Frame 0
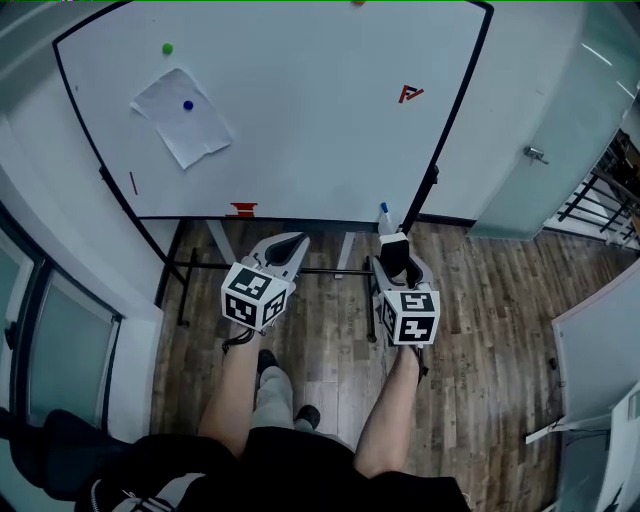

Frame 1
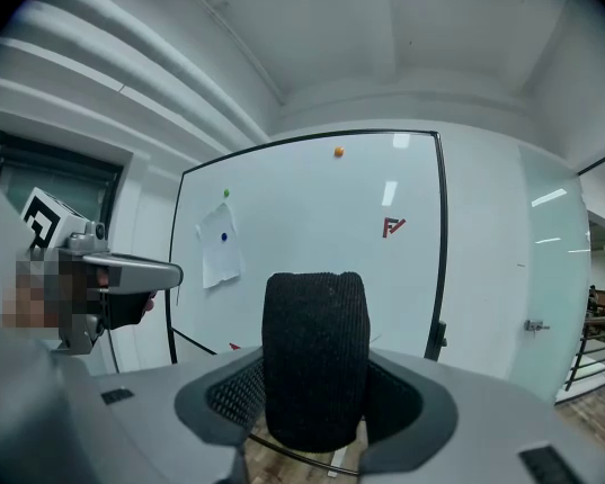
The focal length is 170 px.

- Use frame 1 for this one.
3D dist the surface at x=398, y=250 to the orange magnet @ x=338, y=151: 358 mm
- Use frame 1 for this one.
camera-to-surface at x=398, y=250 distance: 417 mm
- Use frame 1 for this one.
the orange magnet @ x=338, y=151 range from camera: 515 mm
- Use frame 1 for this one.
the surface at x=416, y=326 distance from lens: 366 mm
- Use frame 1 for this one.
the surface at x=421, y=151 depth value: 423 mm
